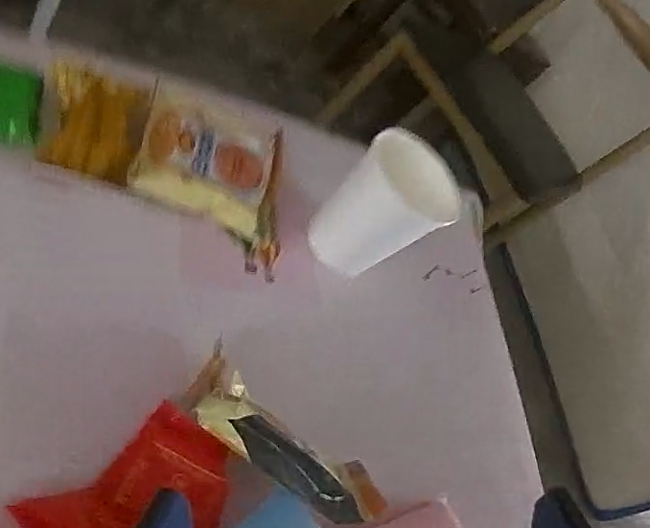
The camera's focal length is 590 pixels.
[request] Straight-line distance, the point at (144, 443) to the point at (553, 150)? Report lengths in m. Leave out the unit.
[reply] 1.037
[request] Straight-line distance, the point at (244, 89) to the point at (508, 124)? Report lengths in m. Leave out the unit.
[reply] 0.582
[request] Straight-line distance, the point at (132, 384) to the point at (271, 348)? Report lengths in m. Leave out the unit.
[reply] 0.089
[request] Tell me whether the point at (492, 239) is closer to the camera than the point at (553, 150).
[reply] no
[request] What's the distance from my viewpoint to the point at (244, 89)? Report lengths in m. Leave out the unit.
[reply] 1.275
